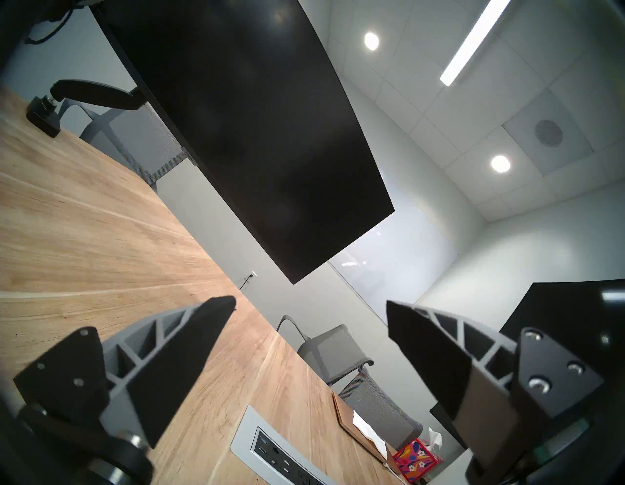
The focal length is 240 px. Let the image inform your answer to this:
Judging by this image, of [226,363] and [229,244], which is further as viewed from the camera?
[229,244]

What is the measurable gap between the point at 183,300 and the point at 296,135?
38.9 cm

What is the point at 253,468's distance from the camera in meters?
0.258

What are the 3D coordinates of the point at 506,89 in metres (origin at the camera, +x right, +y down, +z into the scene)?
(1.541, -1.142, 1.496)

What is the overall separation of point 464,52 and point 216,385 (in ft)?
7.798

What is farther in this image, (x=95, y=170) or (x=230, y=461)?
(x=95, y=170)

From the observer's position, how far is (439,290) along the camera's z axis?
2.380m

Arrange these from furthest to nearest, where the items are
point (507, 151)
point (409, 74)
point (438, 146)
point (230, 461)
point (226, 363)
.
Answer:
point (438, 146)
point (409, 74)
point (507, 151)
point (226, 363)
point (230, 461)

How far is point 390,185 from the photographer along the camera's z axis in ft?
9.087

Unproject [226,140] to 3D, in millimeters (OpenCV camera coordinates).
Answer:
(-122, -144, 344)

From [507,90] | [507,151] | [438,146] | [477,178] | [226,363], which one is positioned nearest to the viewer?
[226,363]

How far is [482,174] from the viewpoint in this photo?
2324 millimetres

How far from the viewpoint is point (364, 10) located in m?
1.958

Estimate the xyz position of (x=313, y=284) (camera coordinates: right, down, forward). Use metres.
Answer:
(0.051, 0.530, 2.621)

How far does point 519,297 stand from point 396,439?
1.226 meters

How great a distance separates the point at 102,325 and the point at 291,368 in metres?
0.569

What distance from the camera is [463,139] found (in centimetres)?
222.4

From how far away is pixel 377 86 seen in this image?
104.90 inches

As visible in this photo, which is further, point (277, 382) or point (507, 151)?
point (507, 151)

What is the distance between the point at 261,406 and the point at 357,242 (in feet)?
7.796

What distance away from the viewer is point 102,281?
0.979 feet

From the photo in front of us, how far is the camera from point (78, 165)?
435 millimetres

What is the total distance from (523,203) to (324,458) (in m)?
2.831
